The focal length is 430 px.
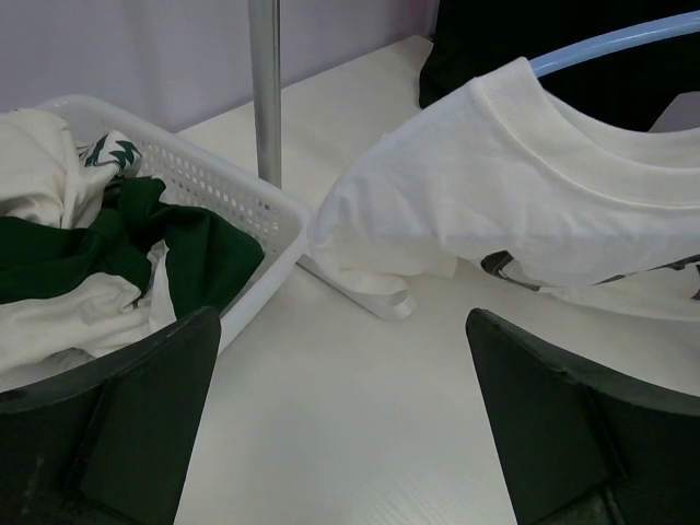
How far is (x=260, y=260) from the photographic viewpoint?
1.231 feet

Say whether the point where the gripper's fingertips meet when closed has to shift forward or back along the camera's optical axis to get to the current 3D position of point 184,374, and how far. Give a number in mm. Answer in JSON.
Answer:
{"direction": "back", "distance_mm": 32}

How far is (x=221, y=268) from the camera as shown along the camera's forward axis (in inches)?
14.13

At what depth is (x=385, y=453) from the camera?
35.6 cm

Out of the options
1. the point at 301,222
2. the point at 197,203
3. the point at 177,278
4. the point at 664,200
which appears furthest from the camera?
the point at 197,203

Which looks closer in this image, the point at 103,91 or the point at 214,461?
the point at 214,461

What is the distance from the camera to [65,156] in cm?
34.5

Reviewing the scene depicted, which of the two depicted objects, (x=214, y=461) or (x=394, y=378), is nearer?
(x=214, y=461)

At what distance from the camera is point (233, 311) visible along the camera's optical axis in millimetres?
310

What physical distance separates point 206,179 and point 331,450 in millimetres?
279

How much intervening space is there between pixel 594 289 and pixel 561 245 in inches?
10.80

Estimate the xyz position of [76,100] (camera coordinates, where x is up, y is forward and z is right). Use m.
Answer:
(0.180, 0.455, -0.298)

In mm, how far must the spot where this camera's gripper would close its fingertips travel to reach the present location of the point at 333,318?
284

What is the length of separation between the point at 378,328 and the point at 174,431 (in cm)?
32.6

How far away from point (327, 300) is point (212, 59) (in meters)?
0.378

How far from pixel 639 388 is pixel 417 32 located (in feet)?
2.924

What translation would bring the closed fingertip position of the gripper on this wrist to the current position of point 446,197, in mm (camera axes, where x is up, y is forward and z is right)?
(58, 89, 55)

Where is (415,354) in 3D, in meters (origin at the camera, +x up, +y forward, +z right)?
(-0.085, 0.412, 0.061)

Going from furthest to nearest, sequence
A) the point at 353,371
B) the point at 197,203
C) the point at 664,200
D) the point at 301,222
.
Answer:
1. the point at 197,203
2. the point at 353,371
3. the point at 301,222
4. the point at 664,200

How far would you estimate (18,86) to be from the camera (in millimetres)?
439

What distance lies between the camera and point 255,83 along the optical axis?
357mm

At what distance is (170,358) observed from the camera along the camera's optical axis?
0.108 metres

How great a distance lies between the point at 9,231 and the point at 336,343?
280 millimetres

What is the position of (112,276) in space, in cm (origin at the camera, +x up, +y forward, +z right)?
(-0.8, 35.2, -19.9)

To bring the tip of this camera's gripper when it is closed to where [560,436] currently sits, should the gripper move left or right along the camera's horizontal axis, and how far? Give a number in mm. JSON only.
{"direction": "right", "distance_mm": 45}

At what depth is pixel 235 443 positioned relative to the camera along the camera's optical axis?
0.353m

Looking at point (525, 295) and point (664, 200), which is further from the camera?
point (525, 295)
